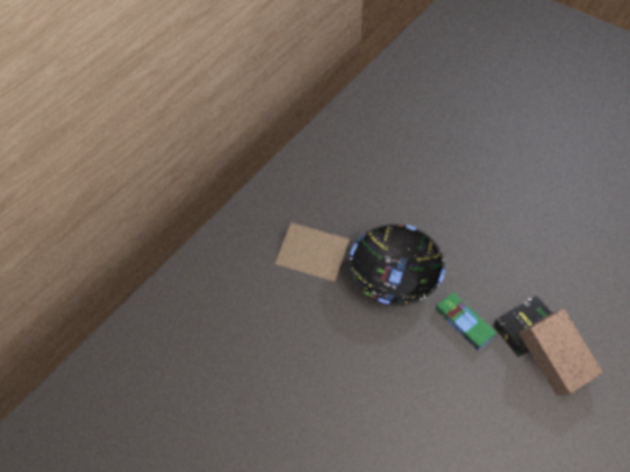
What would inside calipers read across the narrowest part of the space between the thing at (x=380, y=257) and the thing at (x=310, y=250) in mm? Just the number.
25
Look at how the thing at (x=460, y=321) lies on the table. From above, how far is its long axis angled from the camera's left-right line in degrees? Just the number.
51
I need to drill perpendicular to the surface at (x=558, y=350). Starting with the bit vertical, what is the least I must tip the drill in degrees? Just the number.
19
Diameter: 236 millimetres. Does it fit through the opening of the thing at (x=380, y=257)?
no
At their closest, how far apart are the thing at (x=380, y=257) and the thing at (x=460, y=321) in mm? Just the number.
18
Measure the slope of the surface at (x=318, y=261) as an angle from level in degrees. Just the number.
12
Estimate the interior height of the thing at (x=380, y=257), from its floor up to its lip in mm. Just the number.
35
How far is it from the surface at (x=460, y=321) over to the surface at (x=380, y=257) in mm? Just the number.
140
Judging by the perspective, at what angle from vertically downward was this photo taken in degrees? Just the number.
35
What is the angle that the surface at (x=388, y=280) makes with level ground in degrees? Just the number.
0
